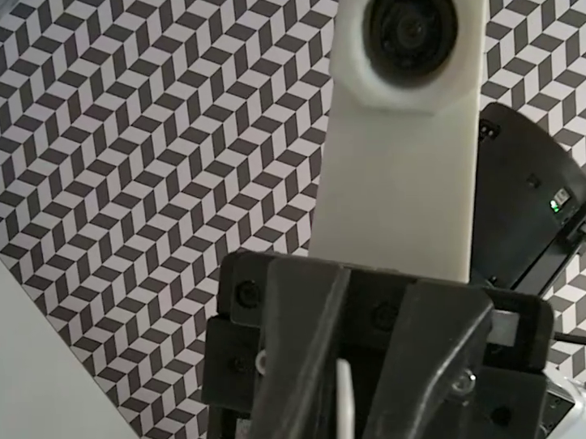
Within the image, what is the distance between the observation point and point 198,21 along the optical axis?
2.478ft

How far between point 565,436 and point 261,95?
0.536m

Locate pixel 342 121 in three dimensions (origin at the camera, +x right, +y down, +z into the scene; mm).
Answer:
(14, -24, 160)

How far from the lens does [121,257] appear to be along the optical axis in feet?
2.420

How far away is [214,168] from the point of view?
740 millimetres

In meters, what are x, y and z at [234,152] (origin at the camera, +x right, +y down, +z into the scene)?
(-0.073, -0.073, 0.740)

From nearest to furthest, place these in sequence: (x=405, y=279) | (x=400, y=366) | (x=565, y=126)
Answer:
1. (x=400, y=366)
2. (x=405, y=279)
3. (x=565, y=126)

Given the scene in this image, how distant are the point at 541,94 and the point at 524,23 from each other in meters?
0.080

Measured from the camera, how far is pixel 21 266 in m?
0.746

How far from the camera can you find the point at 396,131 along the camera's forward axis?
6.20 inches

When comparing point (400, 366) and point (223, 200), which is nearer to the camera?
point (400, 366)

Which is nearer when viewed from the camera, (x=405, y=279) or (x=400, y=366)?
(x=400, y=366)

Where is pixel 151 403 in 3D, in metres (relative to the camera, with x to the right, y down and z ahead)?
(-0.193, 0.239, 0.714)

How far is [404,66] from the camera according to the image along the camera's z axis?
0.150 metres

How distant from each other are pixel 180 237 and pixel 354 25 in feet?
2.010

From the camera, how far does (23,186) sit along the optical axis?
756mm

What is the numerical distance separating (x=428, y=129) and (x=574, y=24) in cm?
65.5

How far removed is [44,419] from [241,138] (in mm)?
403

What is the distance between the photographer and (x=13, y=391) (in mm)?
505

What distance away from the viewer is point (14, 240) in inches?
29.53

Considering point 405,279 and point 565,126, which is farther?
point 565,126

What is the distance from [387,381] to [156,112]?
2.241ft

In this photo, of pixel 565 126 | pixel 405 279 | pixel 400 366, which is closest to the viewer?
pixel 400 366
